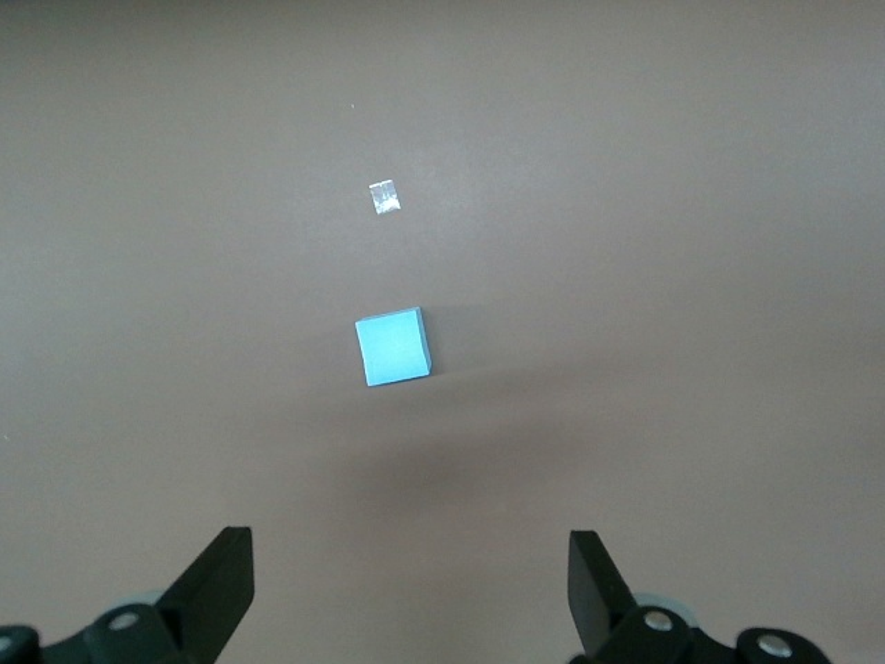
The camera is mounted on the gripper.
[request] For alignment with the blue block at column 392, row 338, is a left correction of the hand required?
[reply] yes
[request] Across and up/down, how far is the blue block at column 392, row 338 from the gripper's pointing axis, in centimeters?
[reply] Move the gripper 4.2 cm left and 3.1 cm up.
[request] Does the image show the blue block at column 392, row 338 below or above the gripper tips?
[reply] In the image, the blue block at column 392, row 338 is above the gripper tips.
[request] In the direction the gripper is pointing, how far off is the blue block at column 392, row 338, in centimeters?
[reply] Around 35.0 cm forward.
